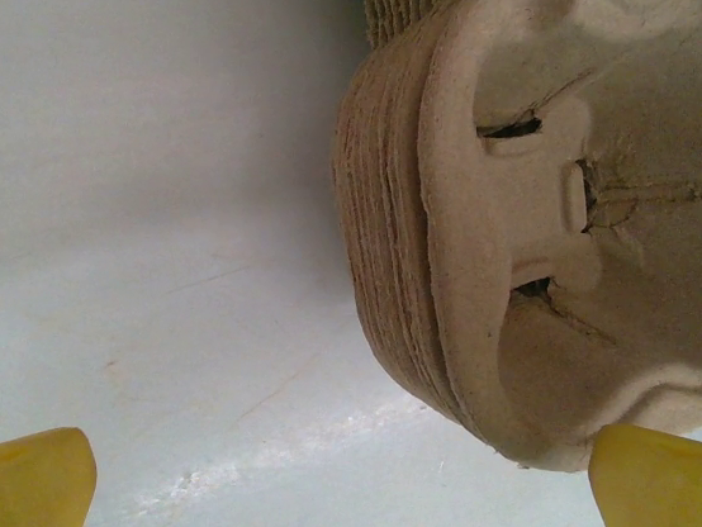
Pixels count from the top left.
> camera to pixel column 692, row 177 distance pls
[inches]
Approximately 5.3 inches.
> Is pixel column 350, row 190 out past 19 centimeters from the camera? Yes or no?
no
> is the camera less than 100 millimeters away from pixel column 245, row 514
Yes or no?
no
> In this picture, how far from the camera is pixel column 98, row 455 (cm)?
It's roughly 14.9 centimeters from the lens.
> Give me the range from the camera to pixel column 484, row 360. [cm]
Maybe 9.3 centimeters.
